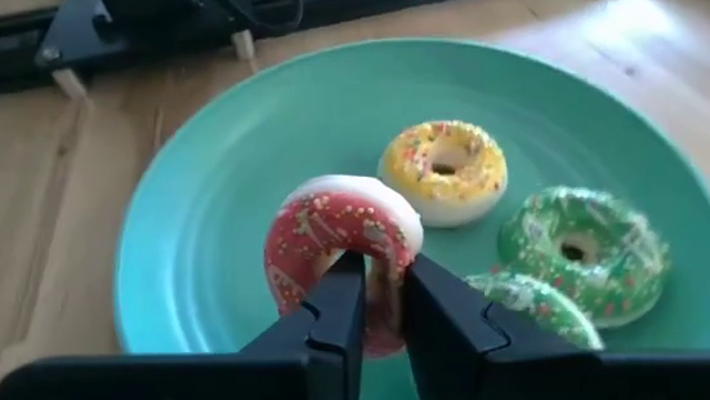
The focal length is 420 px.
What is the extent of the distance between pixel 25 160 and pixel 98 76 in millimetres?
75

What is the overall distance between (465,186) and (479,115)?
0.185 feet

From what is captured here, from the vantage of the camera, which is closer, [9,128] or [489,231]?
[489,231]

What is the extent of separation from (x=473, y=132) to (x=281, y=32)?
16.5 centimetres

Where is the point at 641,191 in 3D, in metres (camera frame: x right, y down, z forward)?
(0.101, -0.003, 0.150)

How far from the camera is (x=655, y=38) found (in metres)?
0.240

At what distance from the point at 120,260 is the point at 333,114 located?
0.110 m

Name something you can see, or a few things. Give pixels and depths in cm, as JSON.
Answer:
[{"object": "yellow donut", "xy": [445, 172], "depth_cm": 16.1}, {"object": "teal plate", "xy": [186, 218], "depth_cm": 16.1}, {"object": "green donut", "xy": [579, 250], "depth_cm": 13.6}, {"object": "red-pink donut", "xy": [313, 250], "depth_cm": 10.0}]

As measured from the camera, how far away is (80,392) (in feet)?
0.118

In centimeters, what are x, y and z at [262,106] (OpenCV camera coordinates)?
(-4.3, -4.4, 19.6)

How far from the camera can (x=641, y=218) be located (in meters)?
0.137

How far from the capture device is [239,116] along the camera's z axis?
0.191 meters

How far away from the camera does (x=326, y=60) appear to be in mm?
207

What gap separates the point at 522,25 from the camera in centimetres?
26.2

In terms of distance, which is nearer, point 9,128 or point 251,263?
point 251,263

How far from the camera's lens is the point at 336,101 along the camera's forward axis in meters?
0.203

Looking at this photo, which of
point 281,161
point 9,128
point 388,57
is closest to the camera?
point 281,161

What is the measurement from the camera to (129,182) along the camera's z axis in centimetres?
20.0
